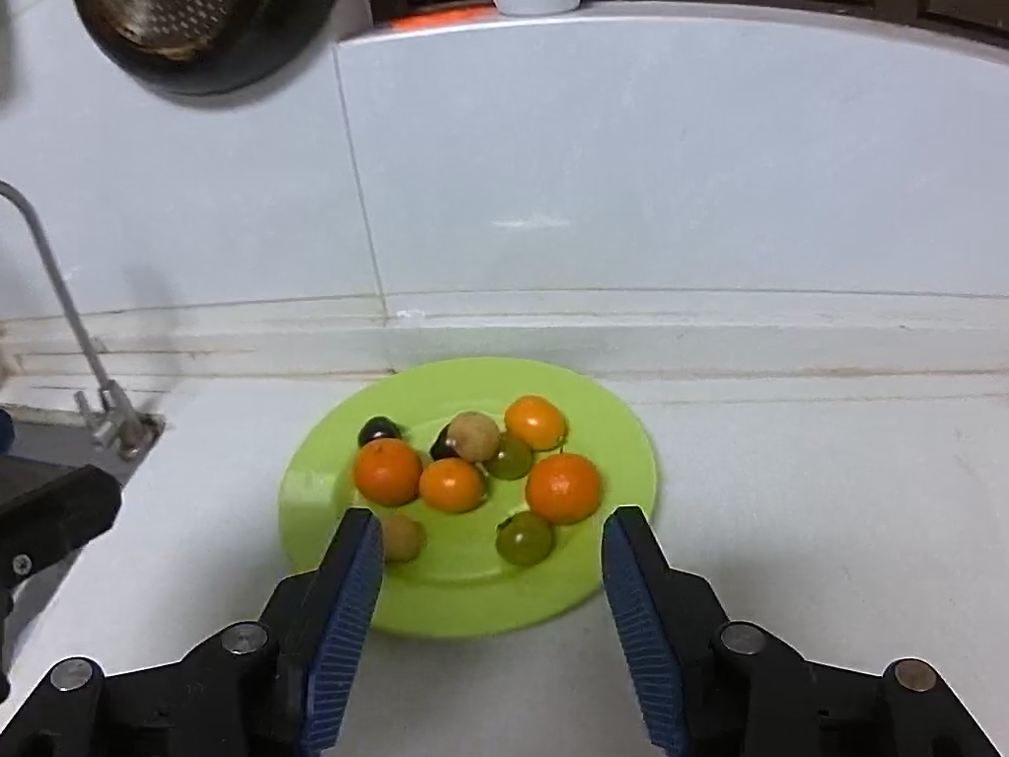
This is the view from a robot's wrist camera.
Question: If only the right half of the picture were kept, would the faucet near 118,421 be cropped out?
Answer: yes

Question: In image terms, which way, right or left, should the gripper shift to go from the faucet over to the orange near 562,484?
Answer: right

